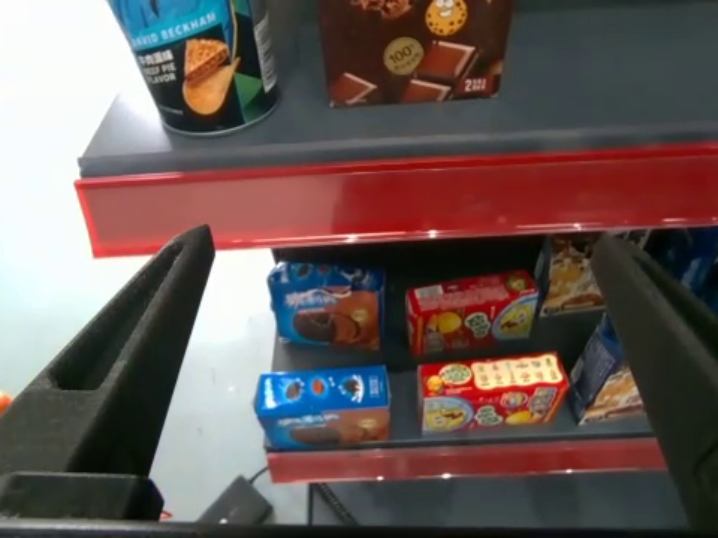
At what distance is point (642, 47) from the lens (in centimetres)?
28.4

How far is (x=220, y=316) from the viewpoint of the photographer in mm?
1314

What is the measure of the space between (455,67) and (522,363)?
36.7 centimetres

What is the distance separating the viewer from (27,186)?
1.67m

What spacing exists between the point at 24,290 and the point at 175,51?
148.8cm

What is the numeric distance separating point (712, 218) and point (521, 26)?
0.541ft

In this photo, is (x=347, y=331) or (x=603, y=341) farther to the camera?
(x=347, y=331)

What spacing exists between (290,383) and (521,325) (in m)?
0.29

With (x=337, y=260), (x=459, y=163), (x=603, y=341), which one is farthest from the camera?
(x=337, y=260)

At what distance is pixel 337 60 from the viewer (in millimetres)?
242

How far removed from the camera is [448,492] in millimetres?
888

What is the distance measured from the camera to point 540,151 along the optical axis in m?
0.24

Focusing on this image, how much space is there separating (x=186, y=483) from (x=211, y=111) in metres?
1.03

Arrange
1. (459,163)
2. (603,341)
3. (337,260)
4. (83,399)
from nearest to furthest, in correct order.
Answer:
(83,399) → (459,163) → (603,341) → (337,260)

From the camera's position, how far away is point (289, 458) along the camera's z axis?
0.56 m

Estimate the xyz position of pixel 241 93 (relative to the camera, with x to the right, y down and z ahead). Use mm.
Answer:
(-59, -89, 247)

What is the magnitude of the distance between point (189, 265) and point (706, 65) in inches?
11.82

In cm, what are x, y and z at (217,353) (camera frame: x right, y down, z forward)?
(-36.1, 21.6, 124.7)

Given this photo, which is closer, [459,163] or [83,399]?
[83,399]

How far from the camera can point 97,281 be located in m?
1.42

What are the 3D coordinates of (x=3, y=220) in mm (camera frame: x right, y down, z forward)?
(-1155, -158, 1580)

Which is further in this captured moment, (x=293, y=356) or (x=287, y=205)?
(x=293, y=356)

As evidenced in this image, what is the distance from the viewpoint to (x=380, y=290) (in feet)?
1.91
